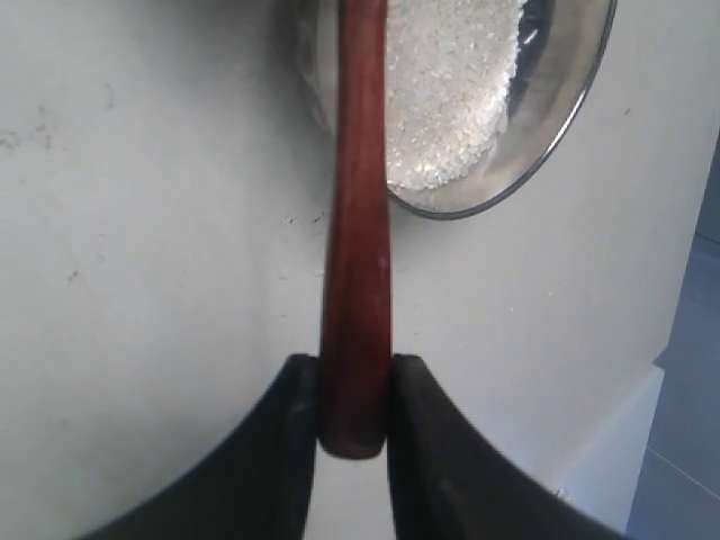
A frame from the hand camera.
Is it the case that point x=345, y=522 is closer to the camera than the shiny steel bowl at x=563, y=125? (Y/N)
N
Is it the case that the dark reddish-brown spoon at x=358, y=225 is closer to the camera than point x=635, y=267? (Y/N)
Y
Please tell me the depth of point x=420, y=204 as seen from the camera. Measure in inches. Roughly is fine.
It's about 9 in away.
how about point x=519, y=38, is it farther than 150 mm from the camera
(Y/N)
Y
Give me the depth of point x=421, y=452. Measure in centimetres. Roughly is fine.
Maybe 8 cm.
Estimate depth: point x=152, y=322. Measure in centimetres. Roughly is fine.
Roughly 23 cm from the viewpoint.
